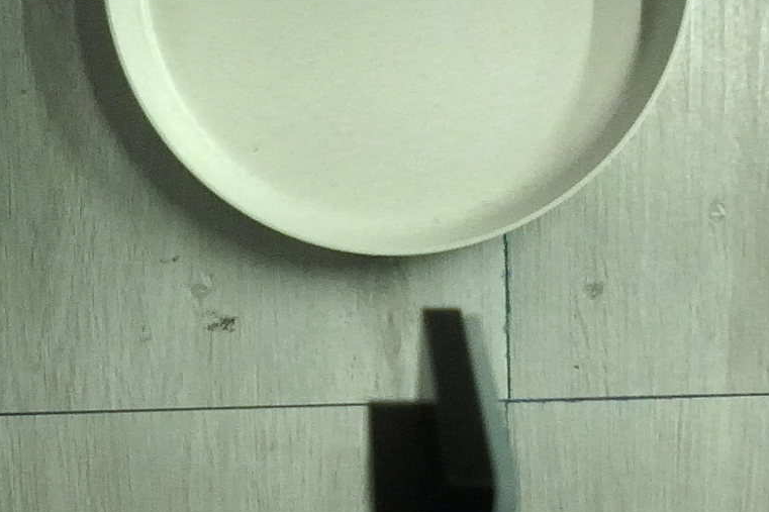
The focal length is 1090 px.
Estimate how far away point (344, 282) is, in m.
0.497
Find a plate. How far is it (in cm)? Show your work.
Pixel: (394, 17)
Edges: (111, 35), (678, 35)
Size in the image = 678 - 111 = 567 px
Real size ≈ 24.2 cm
Distance from the camera = focal length * real size / size in the image = 1090 * 24.2 / 567 = 46.5 cm
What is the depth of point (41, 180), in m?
0.499
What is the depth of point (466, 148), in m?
0.484
